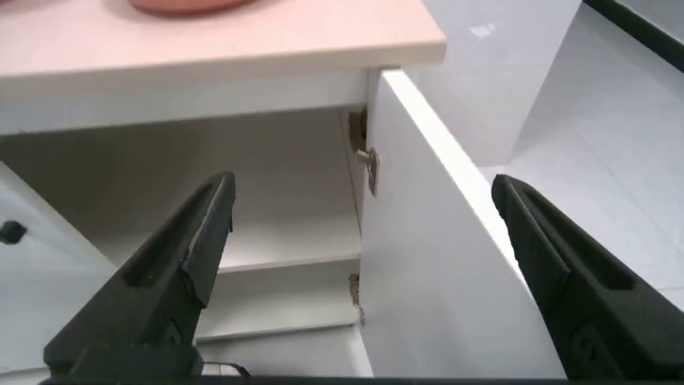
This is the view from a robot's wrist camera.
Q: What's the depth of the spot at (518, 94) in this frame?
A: 111.1 cm, roughly.
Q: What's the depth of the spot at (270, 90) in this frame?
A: 31.9 cm, roughly.
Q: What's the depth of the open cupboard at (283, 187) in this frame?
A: 67.5 cm, roughly.
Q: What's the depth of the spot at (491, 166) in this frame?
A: 132.3 cm, roughly.
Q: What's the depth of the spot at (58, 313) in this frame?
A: 62.5 cm, roughly.
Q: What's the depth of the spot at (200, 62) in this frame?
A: 27.9 cm, roughly.
